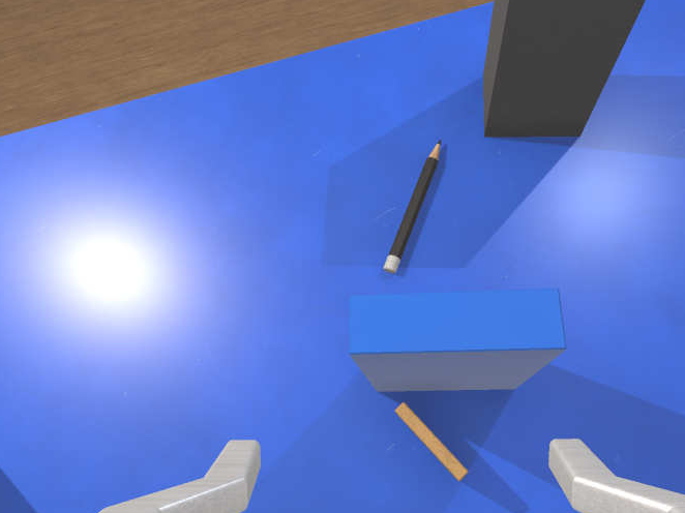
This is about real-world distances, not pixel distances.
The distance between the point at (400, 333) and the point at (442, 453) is 0.14 m.
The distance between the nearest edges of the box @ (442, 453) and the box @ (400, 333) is 0.01 m.
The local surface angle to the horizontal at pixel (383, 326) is 0°.
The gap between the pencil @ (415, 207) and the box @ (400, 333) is 0.06 m.
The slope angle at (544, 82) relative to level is 90°.
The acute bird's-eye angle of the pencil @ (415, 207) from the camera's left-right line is 68°.
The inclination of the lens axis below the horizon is 70°.
